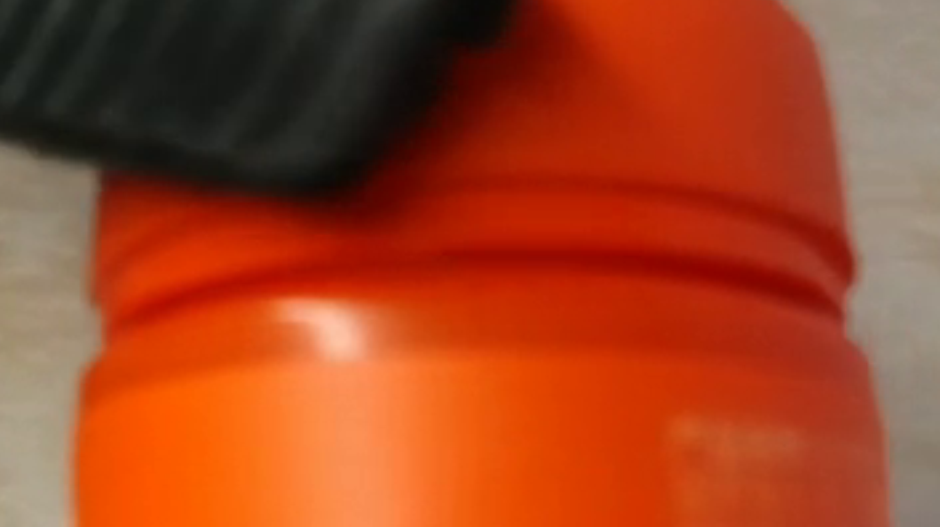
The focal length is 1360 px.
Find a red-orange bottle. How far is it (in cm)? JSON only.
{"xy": [480, 475], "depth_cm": 6.0}
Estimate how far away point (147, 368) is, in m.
0.07
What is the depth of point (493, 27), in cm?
6.3
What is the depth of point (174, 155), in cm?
6.7
